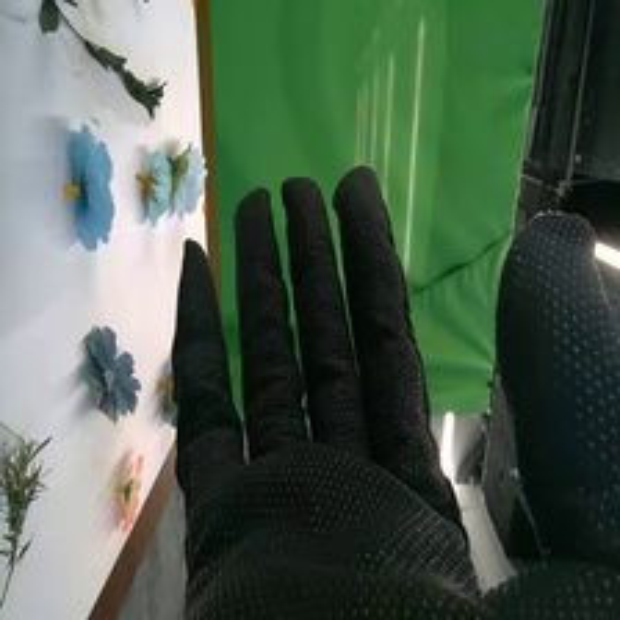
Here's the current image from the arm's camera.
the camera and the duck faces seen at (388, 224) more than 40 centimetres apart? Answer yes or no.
Not in this picture
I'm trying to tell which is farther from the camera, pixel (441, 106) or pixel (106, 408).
Pixel (441, 106)
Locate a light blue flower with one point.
(92, 189)
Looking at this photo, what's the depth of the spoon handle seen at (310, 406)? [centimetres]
No spoon handle in this image
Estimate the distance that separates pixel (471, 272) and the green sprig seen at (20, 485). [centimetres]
174.8 centimetres
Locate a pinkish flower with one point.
(128, 491)
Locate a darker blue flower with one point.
(109, 375)
